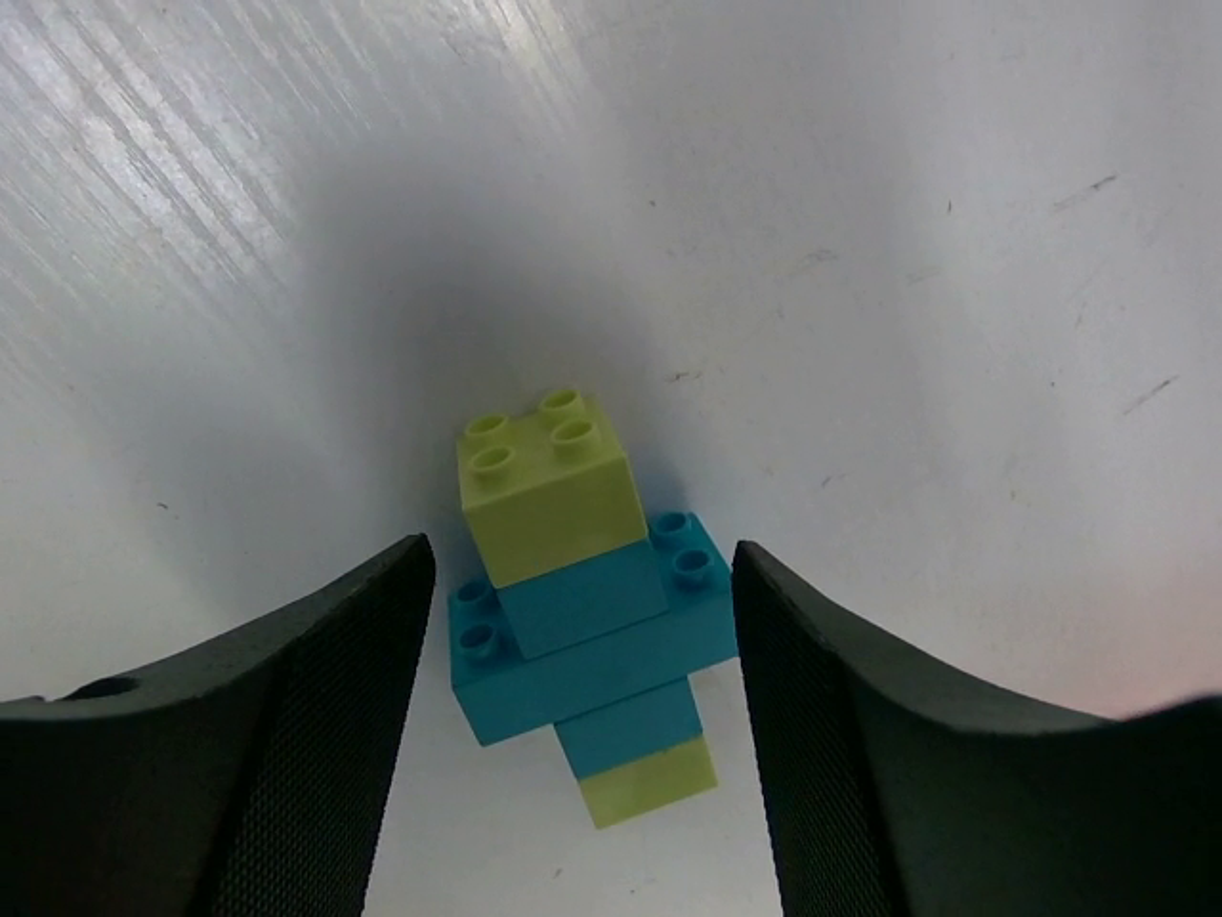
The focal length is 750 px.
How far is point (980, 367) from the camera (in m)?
0.181
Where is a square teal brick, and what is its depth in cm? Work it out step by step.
Location: (558, 610)
Edges: (510, 626), (660, 574)
Size in pixels = √((660 - 510)² + (626 - 574)²) = 159 px
Actual size ≈ 3.1 cm
Depth = focal length · actual size / size in pixels = 750 · 3.1 / 159 = 14.6 cm
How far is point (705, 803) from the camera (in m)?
0.229
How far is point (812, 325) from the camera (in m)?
0.167
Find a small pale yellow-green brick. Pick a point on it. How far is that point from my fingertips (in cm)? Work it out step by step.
Where the fingertips would meet: pixel (578, 552), depth ≈ 14.9 cm
Small pale yellow-green brick: pixel (673, 774), depth ≈ 17.3 cm
Ahead = object depth - fingertip depth = 17.3 - 14.9 = 2.4 cm
Right of the fingertips ≈ 2.1 cm
Down from the fingertips ≈ 5.5 cm
Straight-line distance = √(ahead² + right² + down²) = √(2.4² + 2.1² + 5.5²) = 6.4 cm
